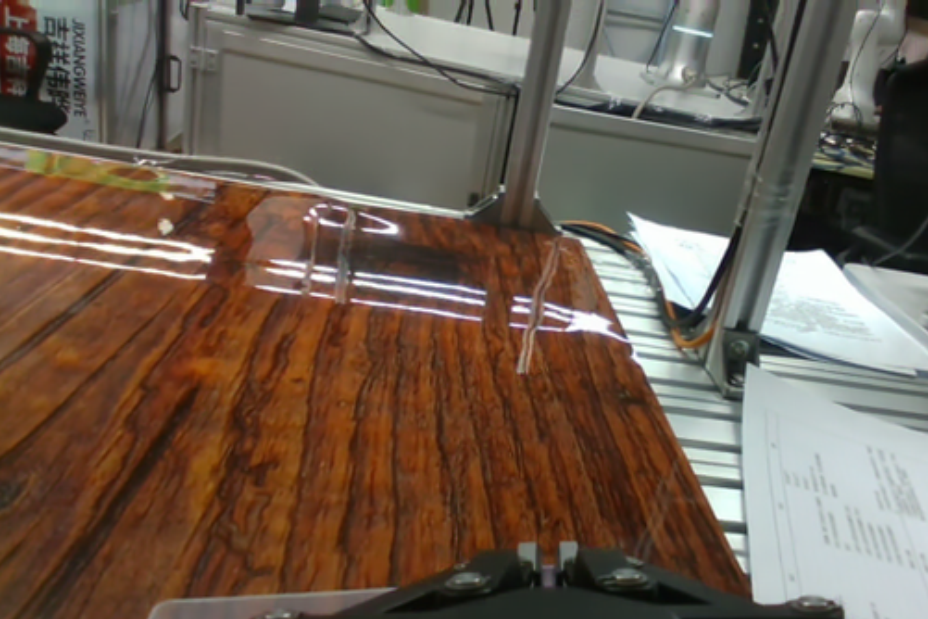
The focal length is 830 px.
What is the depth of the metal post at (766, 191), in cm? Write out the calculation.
Real span: about 3.7 cm
Opposite edges: (744, 186), (800, 201)
Span in the image = sqrt((800 - 744)^2 + (201 - 186)^2) = 58 px
Depth = focal length * real span / span in the image = 830 * 3.7 / 58 = 52.9 cm
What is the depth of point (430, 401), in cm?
47.0
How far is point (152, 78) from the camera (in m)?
2.954
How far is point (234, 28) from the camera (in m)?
1.986
